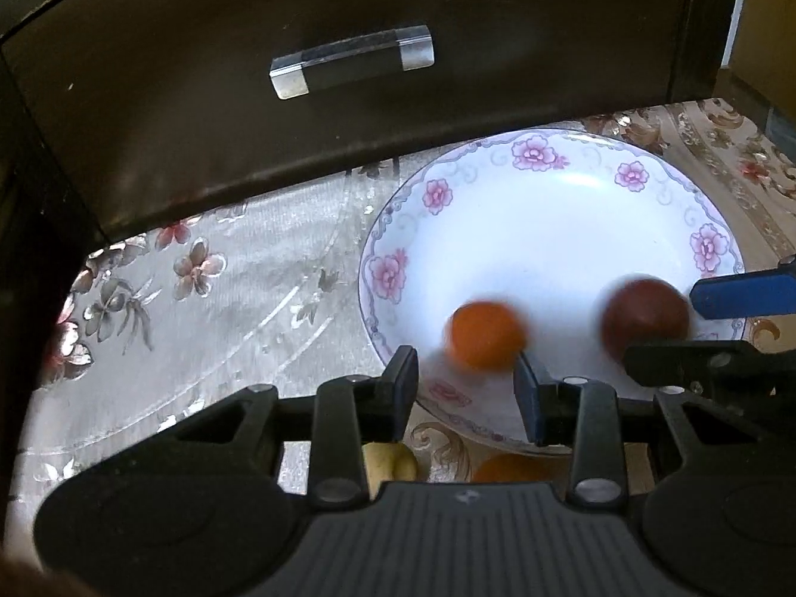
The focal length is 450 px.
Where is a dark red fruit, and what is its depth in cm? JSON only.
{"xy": [645, 318], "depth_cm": 17.3}
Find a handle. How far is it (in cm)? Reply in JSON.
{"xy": [353, 63], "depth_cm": 22.0}
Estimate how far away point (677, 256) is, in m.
0.22
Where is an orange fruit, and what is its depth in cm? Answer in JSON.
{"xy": [487, 334], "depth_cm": 19.8}
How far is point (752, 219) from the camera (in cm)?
24.3
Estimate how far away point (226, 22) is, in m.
0.19
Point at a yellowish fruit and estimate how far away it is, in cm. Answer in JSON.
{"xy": [392, 464], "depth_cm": 15.9}
